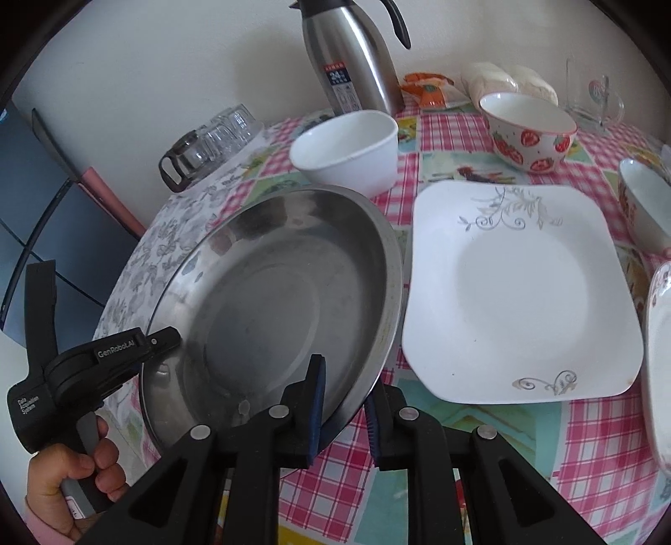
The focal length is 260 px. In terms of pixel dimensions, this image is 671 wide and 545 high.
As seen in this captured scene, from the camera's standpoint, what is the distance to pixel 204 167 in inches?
18.84

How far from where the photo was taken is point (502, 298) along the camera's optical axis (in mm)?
148

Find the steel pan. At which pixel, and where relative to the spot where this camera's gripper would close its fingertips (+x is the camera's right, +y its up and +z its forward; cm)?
(275,301), offset (-4.8, 3.2, 5.6)

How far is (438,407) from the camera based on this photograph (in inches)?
5.37

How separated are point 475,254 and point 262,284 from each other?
166 mm

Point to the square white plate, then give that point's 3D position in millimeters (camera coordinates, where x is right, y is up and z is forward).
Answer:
[521,294], at (123, 1, 144)

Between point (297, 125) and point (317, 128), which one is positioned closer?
point (317, 128)

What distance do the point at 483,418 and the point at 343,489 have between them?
0.10 m

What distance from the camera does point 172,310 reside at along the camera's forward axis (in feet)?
0.70

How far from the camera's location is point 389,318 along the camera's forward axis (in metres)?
0.11

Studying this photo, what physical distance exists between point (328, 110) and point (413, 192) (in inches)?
14.39

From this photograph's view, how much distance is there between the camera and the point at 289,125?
45.6 cm

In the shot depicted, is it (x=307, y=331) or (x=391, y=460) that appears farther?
(x=307, y=331)

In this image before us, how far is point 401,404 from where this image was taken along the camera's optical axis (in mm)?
84

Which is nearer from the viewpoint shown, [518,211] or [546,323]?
[546,323]

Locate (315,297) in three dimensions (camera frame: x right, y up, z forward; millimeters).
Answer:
(-16, -2, 169)

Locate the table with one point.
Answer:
[587,439]

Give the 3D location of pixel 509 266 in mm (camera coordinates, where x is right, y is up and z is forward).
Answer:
(122, 21, 156)

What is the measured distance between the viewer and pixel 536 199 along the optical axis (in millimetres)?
155

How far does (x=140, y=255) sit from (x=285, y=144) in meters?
0.39
